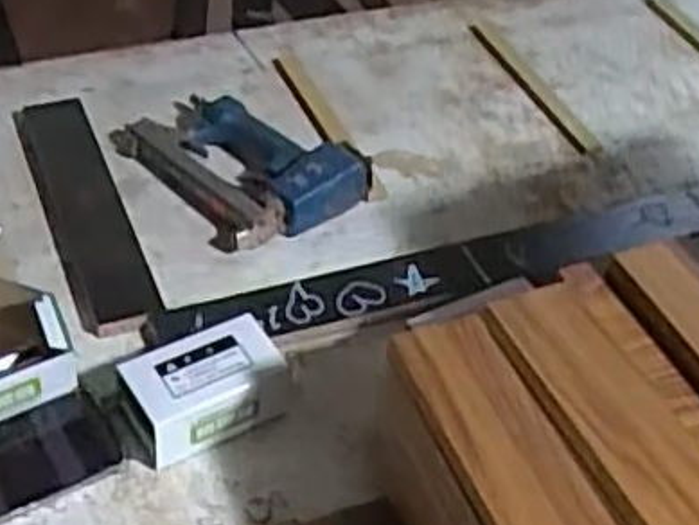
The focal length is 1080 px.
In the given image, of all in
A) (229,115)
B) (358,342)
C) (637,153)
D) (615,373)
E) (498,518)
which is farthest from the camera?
(637,153)

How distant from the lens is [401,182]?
100.4cm

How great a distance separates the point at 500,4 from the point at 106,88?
1.613 ft

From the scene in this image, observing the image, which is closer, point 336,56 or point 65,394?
point 65,394

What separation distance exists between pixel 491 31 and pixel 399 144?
0.761 feet

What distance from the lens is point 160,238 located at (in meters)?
0.925

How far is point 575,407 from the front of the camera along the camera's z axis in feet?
2.101

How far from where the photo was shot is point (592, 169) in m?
1.070

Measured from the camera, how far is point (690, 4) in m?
1.363

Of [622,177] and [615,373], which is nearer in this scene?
[615,373]

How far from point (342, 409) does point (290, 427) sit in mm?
41

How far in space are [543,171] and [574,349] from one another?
0.441m

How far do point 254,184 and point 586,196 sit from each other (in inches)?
12.71

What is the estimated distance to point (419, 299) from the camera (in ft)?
2.925

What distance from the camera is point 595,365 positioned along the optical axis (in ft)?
2.183

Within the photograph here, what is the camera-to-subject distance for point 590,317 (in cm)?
68.7

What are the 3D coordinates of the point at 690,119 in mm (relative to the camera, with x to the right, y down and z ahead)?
(356, -149, 1139)

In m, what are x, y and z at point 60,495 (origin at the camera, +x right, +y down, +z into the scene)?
(-0.196, 0.157, 0.721)

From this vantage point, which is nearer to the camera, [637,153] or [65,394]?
[65,394]

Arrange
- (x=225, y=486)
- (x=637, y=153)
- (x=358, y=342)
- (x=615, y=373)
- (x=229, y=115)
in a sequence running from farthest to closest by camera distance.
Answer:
1. (x=637, y=153)
2. (x=229, y=115)
3. (x=358, y=342)
4. (x=225, y=486)
5. (x=615, y=373)

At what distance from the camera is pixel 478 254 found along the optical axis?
94.0cm

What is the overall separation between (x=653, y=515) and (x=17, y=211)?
0.622 m

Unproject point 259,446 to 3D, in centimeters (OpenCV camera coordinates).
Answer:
(-6.5, 13.4, 78.2)
